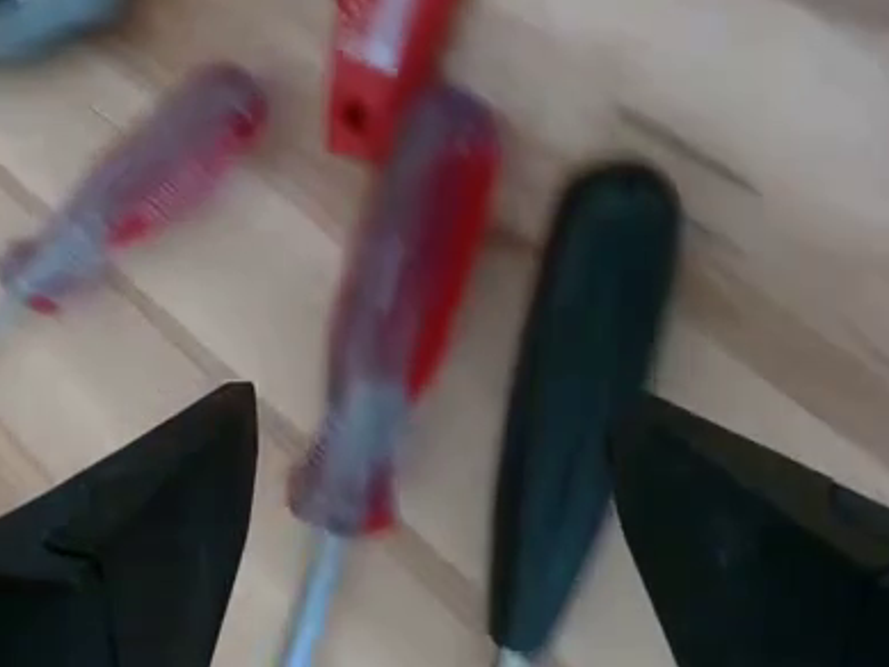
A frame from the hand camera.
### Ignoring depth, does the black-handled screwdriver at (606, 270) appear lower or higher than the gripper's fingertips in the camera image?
higher

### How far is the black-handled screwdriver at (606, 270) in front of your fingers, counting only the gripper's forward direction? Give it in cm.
approx. 4.1 cm

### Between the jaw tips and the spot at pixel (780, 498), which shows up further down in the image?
the spot at pixel (780, 498)

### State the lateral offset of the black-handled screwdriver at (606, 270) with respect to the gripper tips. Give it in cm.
right: 3.7 cm

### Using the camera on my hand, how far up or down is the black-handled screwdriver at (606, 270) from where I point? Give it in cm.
up: 0.7 cm

